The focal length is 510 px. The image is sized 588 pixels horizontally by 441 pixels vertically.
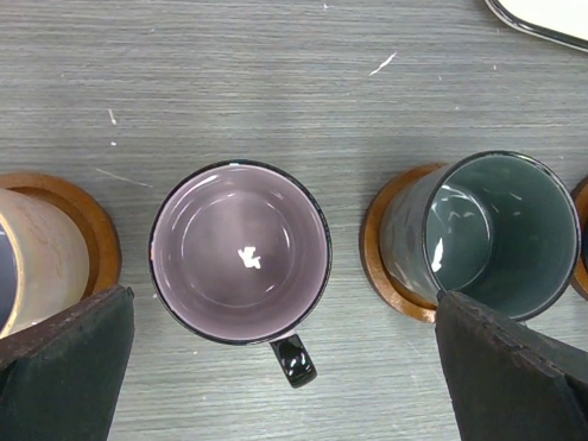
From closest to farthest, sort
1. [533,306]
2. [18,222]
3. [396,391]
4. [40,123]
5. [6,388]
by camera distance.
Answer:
1. [6,388]
2. [18,222]
3. [533,306]
4. [40,123]
5. [396,391]

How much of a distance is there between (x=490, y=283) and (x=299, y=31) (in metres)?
0.212

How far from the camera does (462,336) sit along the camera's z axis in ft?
0.411

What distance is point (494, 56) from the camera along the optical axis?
1.222 feet

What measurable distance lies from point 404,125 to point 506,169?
9.5 cm

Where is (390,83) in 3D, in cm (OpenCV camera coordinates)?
(6.7, -9.5, 36.1)

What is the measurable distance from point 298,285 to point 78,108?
18.1cm

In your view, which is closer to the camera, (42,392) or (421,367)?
(42,392)

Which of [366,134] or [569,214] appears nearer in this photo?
[569,214]

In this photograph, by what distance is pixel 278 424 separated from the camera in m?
0.338

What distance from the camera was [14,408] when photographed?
0.278ft

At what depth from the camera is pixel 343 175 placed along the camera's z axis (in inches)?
13.89

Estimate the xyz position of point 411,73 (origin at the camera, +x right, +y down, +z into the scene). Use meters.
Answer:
(0.083, -0.103, 0.363)

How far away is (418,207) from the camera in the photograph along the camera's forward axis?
0.273m

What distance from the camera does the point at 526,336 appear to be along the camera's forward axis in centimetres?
10.3

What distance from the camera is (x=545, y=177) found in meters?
0.274

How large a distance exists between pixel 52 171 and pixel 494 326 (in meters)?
0.297

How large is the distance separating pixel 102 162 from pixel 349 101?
0.169m

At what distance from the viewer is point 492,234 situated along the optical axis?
35.5 cm

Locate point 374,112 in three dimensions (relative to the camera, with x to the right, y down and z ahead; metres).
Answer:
(0.056, -0.075, 0.358)

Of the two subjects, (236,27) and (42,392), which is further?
(236,27)

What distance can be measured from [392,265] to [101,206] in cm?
19.0

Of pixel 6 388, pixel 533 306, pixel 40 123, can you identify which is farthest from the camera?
pixel 40 123
